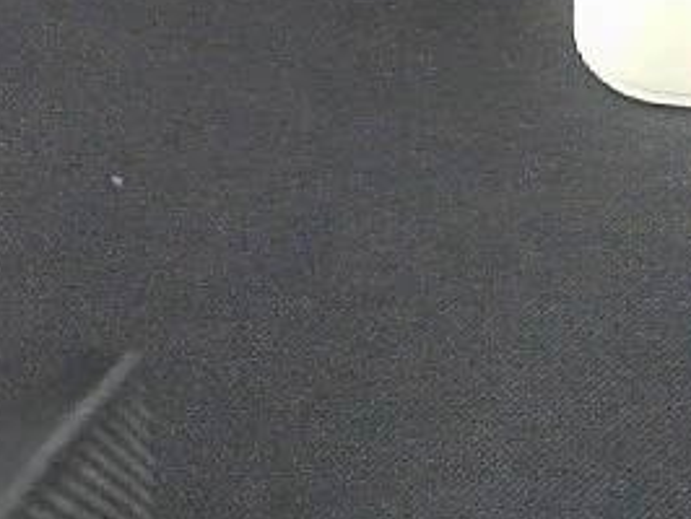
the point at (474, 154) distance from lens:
17 inches
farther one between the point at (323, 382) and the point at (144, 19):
the point at (144, 19)
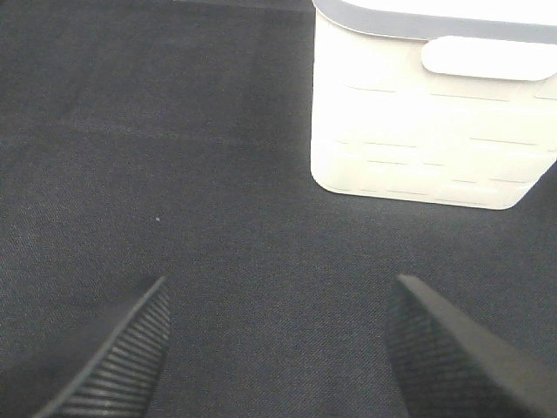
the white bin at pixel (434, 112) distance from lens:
13 inches
